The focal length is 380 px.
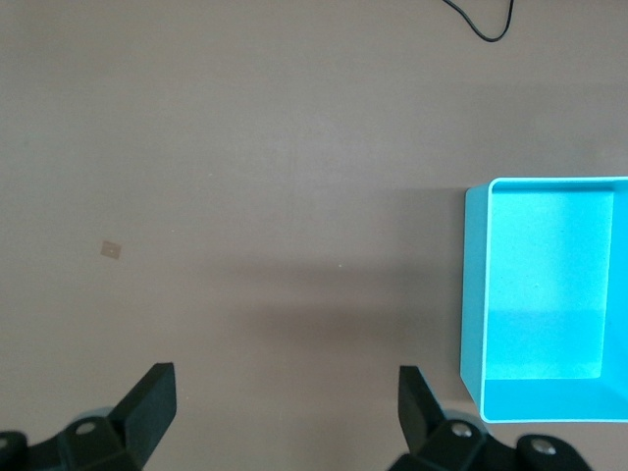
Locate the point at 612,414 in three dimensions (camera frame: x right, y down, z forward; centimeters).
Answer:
(39.8, 23.9, 50.6)

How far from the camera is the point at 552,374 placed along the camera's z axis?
592 millimetres

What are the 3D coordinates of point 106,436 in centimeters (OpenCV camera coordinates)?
(-5.8, 5.5, 10.4)

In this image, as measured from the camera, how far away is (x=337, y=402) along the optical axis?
602mm

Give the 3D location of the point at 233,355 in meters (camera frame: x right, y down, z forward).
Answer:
(-0.131, 0.187, 0.596)

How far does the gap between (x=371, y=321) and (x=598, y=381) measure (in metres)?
0.366

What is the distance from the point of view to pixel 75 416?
609mm

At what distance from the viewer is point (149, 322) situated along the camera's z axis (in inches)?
23.30

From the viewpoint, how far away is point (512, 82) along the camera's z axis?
0.550 m

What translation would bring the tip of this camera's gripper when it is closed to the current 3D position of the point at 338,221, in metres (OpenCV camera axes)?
(0.043, -0.083, 0.410)

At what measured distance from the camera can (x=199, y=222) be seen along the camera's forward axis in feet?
1.888

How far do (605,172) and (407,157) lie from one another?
298mm

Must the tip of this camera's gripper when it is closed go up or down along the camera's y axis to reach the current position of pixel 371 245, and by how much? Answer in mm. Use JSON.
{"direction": "up", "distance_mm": 46}

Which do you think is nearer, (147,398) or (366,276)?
(147,398)

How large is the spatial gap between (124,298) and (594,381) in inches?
29.31

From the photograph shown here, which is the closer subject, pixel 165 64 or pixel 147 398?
pixel 147 398

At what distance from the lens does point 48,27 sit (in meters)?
0.549

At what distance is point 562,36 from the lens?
21.37 inches

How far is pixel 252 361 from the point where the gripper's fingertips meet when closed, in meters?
0.462

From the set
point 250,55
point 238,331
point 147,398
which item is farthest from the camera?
point 238,331

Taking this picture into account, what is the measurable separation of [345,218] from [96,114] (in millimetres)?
403

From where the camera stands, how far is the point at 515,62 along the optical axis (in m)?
0.547

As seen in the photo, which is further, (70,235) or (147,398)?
(70,235)

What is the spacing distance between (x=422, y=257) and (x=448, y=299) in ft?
0.257

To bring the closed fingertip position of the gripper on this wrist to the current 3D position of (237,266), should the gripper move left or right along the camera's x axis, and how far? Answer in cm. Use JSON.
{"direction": "left", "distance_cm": 10.9}

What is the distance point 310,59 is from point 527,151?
348 millimetres

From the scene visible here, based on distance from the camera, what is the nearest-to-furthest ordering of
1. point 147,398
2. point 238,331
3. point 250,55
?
1. point 147,398
2. point 250,55
3. point 238,331
